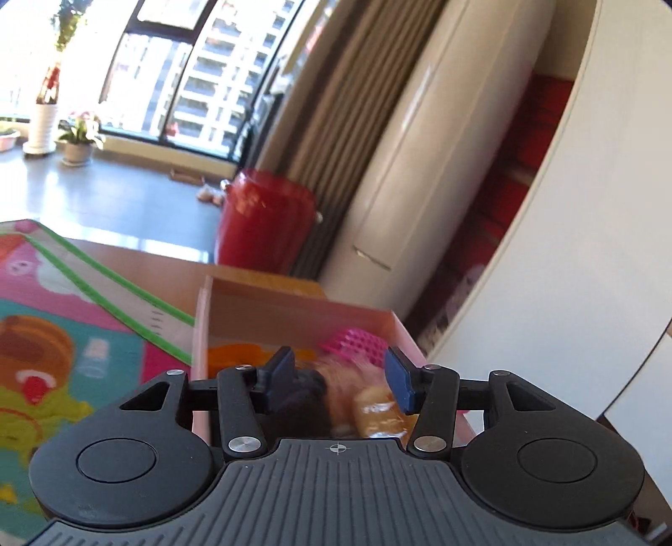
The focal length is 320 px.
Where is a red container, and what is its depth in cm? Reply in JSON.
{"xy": [265, 222], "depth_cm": 79.2}
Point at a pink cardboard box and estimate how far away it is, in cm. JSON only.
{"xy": [294, 307], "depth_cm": 27.8}
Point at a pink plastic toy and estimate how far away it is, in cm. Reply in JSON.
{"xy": [353, 342], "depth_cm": 27.6}
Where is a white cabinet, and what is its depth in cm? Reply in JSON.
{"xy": [560, 266], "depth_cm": 53.2}
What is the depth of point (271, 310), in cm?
27.1
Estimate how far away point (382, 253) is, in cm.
88.6
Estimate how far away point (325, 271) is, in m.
1.021
